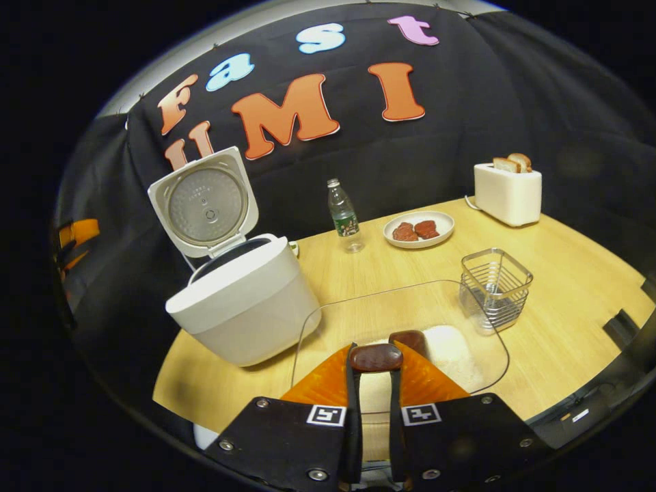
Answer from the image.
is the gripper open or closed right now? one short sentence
it looks mostly closed, with its fingertips near each other.

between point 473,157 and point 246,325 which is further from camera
point 473,157

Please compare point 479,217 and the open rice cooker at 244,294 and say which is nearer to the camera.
the open rice cooker at 244,294

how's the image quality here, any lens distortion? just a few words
fairly clear, with strong fisheye distortion and dark corners

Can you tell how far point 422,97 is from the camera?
roughly 583mm

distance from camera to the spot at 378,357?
roughly 102mm

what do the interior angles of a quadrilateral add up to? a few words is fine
360 degrees

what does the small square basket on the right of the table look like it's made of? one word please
metal

